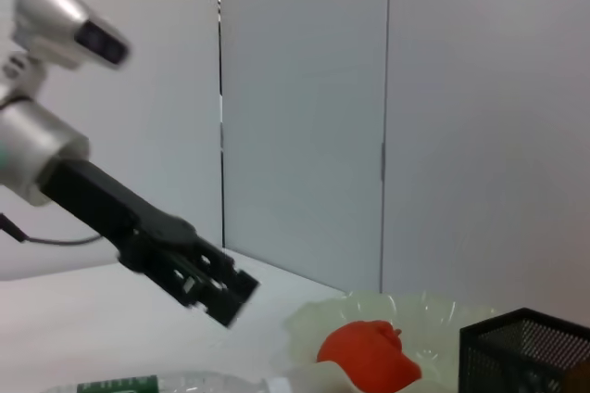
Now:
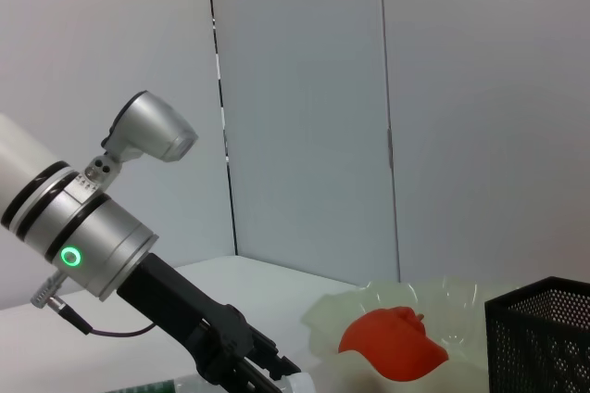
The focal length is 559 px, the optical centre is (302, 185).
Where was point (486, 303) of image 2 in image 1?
[461, 330]
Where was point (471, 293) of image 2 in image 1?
[449, 309]
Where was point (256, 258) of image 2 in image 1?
[242, 252]
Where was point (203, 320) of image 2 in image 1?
moved
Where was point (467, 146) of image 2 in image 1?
[457, 167]
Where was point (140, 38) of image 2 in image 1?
[145, 27]
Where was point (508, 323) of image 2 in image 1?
[480, 351]
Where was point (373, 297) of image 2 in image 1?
[354, 307]
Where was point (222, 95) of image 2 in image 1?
[222, 90]
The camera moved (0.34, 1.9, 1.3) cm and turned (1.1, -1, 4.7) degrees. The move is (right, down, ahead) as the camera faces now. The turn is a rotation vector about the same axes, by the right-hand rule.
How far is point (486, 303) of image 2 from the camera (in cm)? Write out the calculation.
Same point in image 1: (461, 330)
Lens distortion: small
Corrected for the turn = (461, 330) rotated by (-1.1, 1, -4.7) degrees = (484, 328)
Shift in y = 328 - 303 = 25 px
Pixels from centre = 328 - 185 = 143 px
Depth = (focal length · move down - pixels from centre · move ahead) / shift = (559 · 1.9 - 143 · 1.3) / 25 = (1062.1 - 185.9) / 25 = 876.2 / 25 = 35.0 cm
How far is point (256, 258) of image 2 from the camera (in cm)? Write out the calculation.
Same point in image 1: (242, 252)
Lens distortion: small
Corrected for the turn = (242, 252) rotated by (-1.1, 1, -4.7) degrees = (258, 267)
Shift in y = 267 - 258 = 9 px, too small to triangulate
Estimated depth ≈ 95.7 cm
